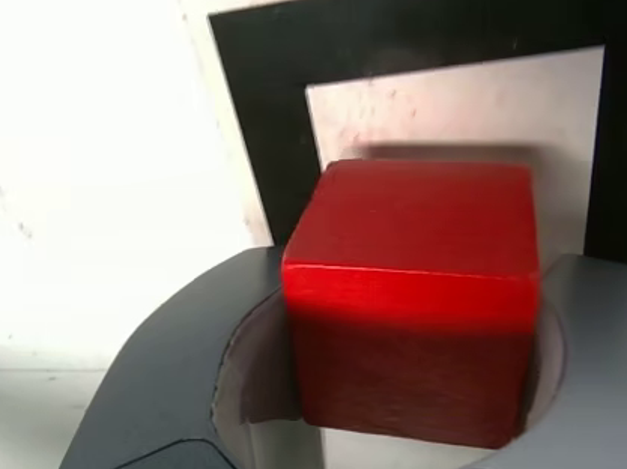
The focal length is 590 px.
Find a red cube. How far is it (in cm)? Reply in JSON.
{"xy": [417, 298], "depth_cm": 9.2}
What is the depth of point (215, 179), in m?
0.152
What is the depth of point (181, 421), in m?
0.078
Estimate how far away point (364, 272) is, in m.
0.093
